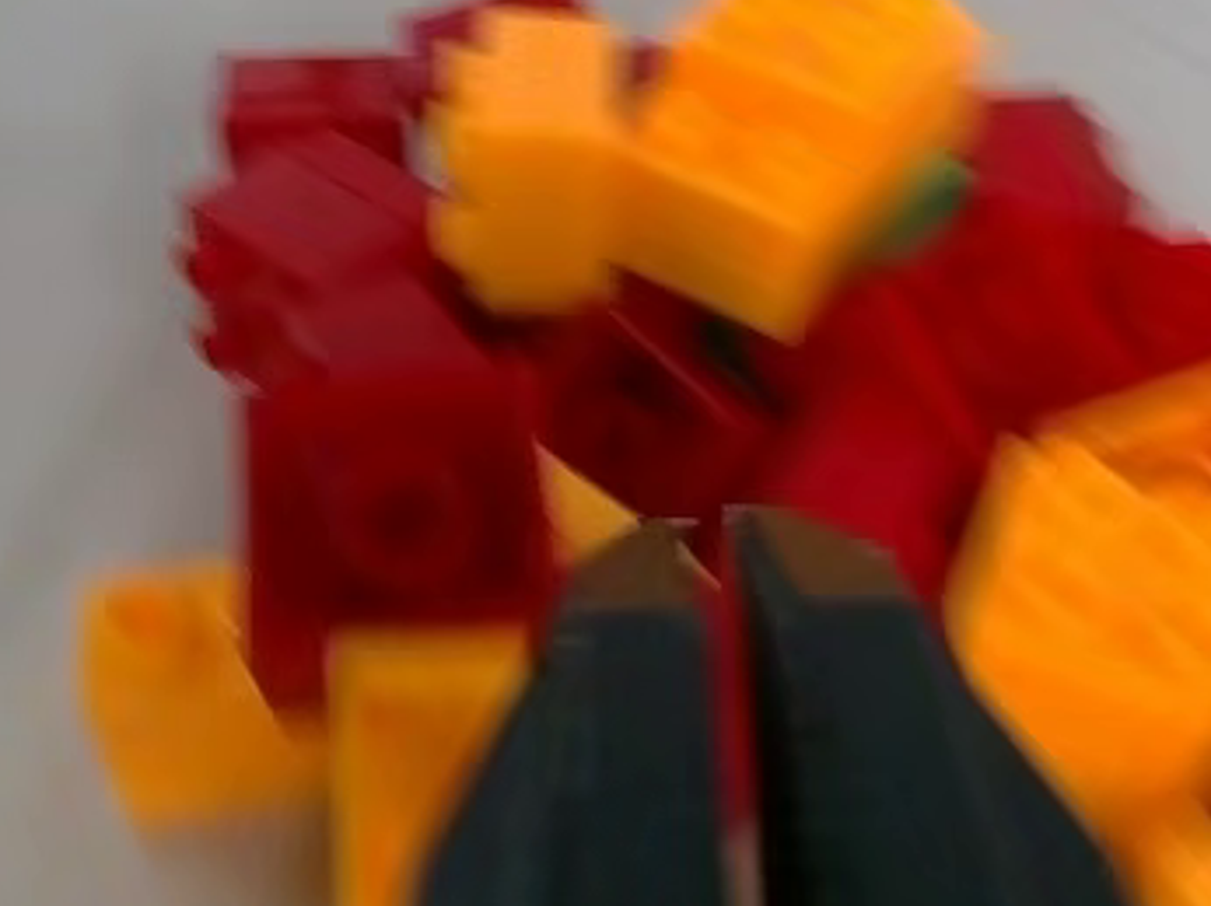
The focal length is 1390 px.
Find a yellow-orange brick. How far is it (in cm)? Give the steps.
Position in the image: (194, 746)
Edges: (181, 569), (216, 815)
Apparent size = sqrt((216 - 181)^2 + (815 - 569)^2) = 248 px
True size: about 2.9 cm
Depth = focal length * true size / apparent size = 1390 * 2.9 / 248 = 16.3 cm
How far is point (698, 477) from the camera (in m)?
0.178
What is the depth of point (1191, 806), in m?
0.143
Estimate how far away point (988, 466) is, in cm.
17.2
